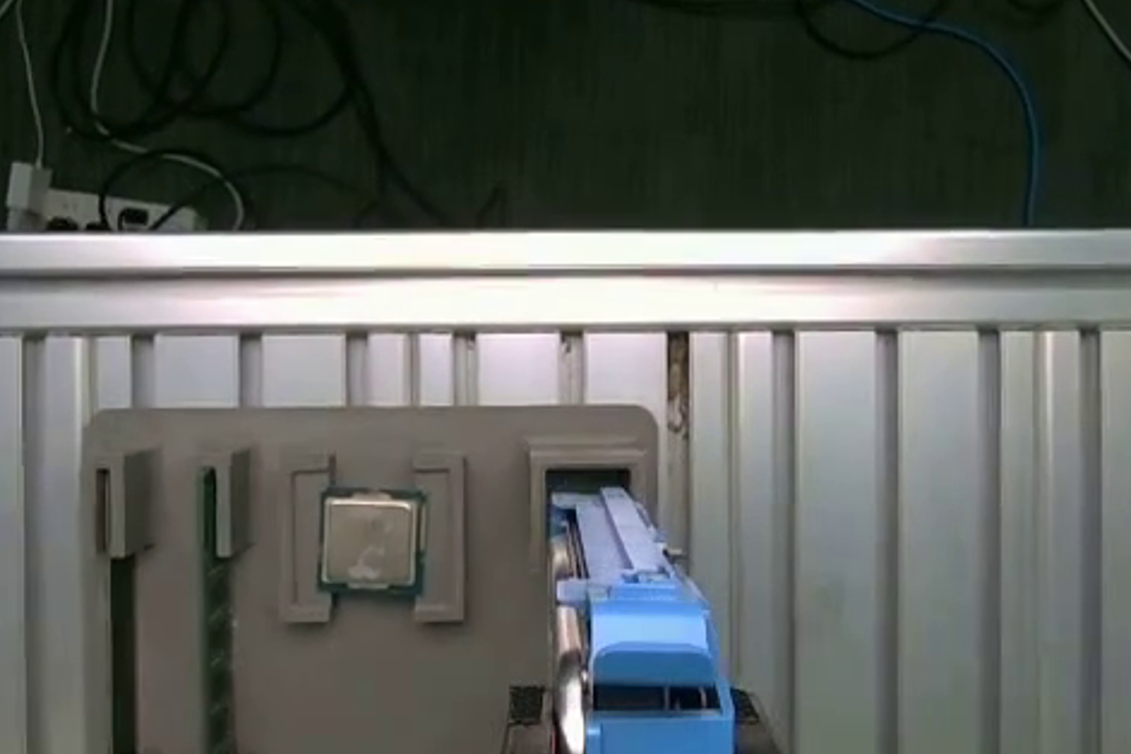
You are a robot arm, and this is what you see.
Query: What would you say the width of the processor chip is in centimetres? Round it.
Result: 3
